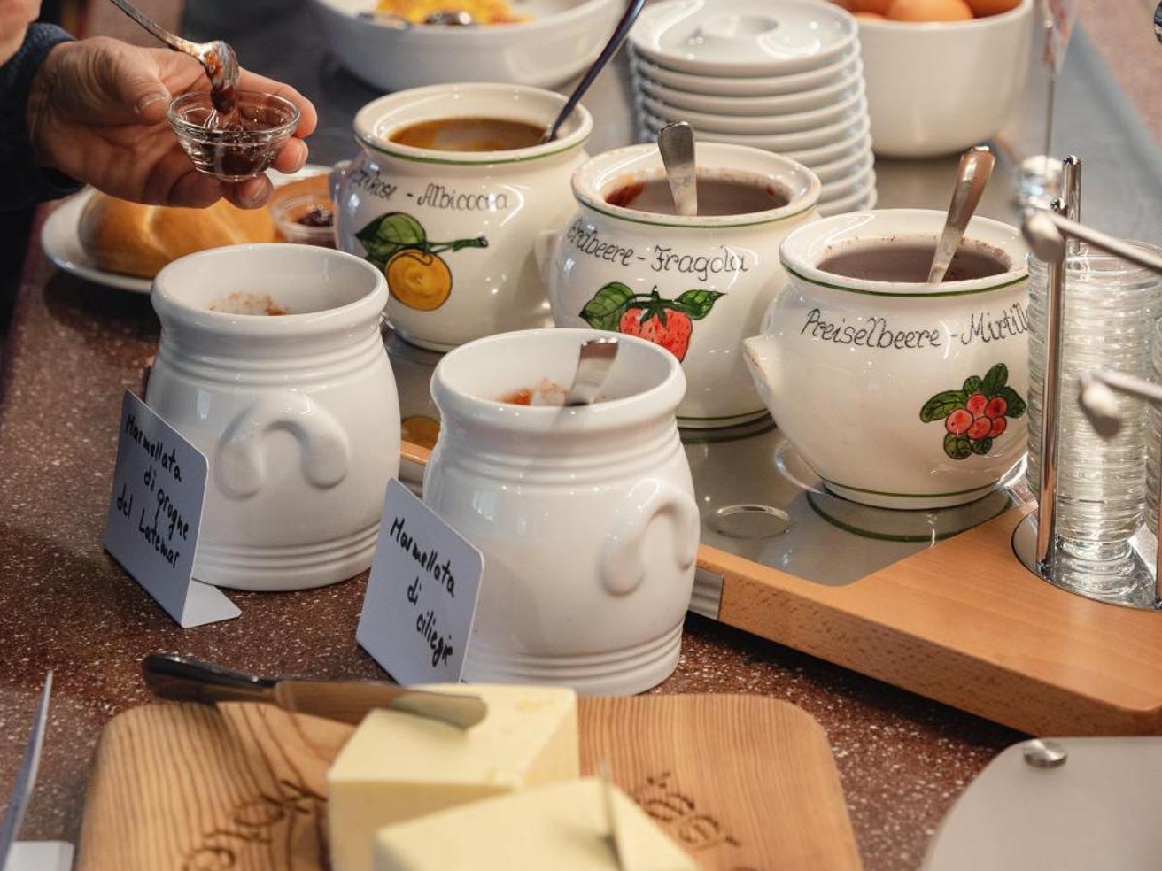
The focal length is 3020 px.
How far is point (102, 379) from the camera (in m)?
1.538
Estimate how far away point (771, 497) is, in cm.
134.1
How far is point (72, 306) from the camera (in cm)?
164.1
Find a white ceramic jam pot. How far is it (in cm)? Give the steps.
Position in the image: (566, 511)
Edges: (530, 334), (605, 691)
Size in the image = √((605 − 530)² + (691 − 334)²) = 365 px
Real size ≈ 14.3 cm
Distance from the camera = focal length × real size / size in the image = 3020 × 14.3 / 365 = 118.3 cm
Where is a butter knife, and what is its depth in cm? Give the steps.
Position in the image: (302, 693)
Edges: (143, 672), (483, 714)
Size in the image = √((483 − 143)² + (714 − 672)²) = 343 px
Real size ≈ 12.7 cm
Distance from the camera = focal length × real size / size in the image = 3020 × 12.7 / 343 = 111.8 cm
